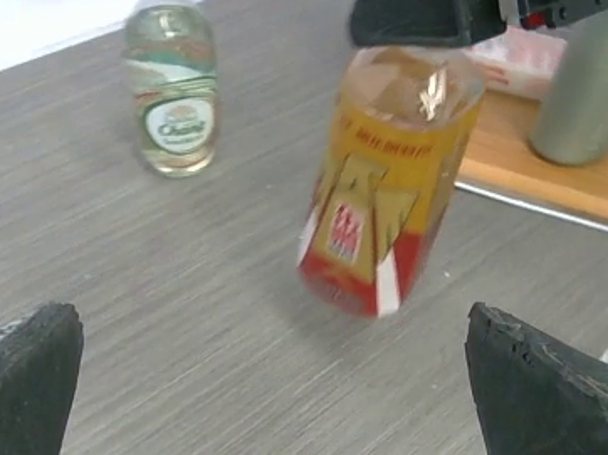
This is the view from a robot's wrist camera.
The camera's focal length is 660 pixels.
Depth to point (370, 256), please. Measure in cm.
32.8
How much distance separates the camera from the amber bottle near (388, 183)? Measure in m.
0.291
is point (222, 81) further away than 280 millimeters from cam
yes
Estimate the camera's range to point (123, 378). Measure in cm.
39.8
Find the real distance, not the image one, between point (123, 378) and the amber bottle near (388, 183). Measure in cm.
21.4
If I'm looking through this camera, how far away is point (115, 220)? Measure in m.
0.484
